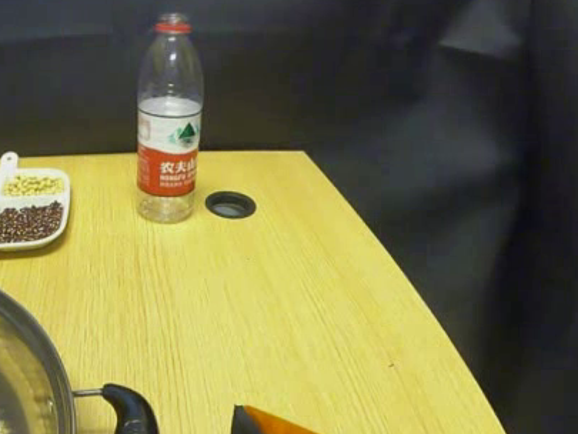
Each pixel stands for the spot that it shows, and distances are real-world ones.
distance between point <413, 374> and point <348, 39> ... 46.1 centimeters
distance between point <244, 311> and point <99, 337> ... 11.5 centimeters
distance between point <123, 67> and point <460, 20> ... 47.5 centimeters
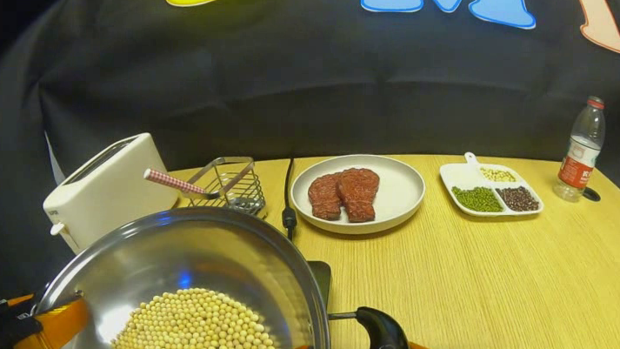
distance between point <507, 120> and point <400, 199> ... 32.9 centimeters
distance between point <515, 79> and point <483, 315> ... 50.3 centimeters
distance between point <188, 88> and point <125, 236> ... 45.1 centimeters
